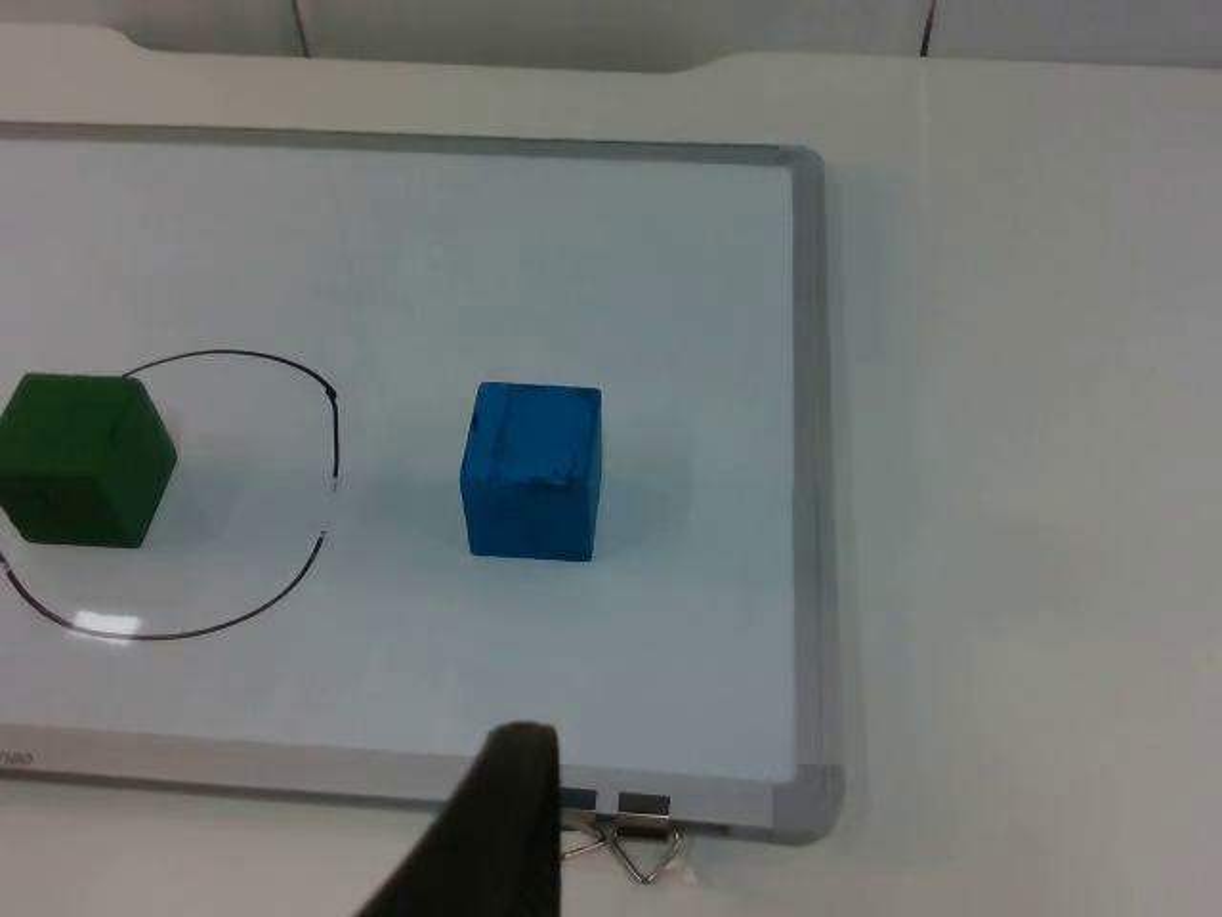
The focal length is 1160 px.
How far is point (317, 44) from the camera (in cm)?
74.8
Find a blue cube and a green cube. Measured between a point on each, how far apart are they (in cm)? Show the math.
Blue cube: pixel (531, 472), depth ≈ 41.8 cm
Green cube: pixel (83, 461), depth ≈ 43.5 cm
Difference across the image ≈ 16.7 cm
Depth difference = 43.5 - 41.8 = 1.7 cm
Total distance = √(difference across the image² + depth difference²) = √(16.7² + 1.7²) = 16.8 cm
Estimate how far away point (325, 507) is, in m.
0.48
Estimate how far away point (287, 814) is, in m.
0.40
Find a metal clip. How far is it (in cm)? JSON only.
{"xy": [640, 849], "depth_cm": 38.7}
